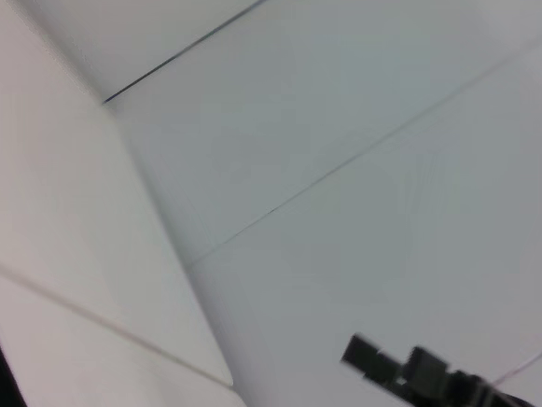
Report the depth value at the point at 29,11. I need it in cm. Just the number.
79.2
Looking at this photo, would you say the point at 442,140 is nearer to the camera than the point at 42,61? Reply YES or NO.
NO
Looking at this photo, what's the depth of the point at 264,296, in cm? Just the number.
82.0
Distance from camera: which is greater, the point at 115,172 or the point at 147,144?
point at 147,144
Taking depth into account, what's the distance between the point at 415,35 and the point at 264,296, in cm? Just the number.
48.4
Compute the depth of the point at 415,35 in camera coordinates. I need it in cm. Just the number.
92.4
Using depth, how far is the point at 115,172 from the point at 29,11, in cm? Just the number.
26.5
